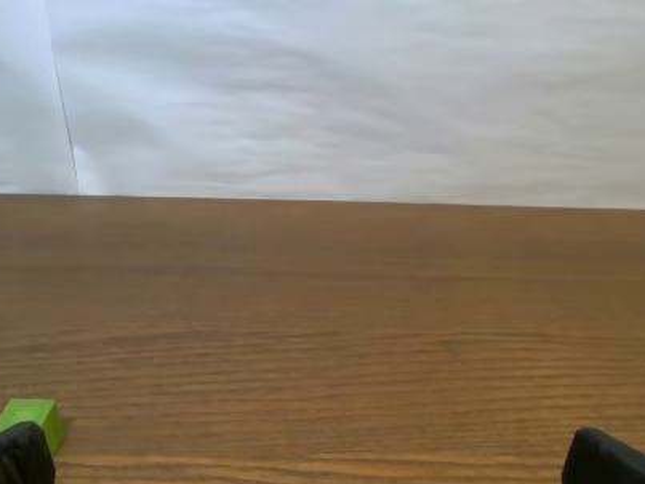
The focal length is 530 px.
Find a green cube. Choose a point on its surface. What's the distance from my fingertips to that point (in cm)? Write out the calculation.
Where the fingertips would meet: at (306, 455), depth ≈ 9.9 cm
Green cube: at (24, 409), depth ≈ 30.4 cm
Ahead = object depth - fingertip depth = 30.4 - 9.9 = 20.5 cm
Right of the fingertips ≈ -16.3 cm
Down from the fingertips ≈ 3.7 cm
Straight-line distance = sqrt(ahead^2 + right^2 + down^2) = sqrt(20.5^2 + (-16.3)^2 + 3.7^2) = 26.5 cm
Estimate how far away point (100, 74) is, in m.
0.557
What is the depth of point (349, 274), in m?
0.500
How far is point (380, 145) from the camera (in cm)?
61.4
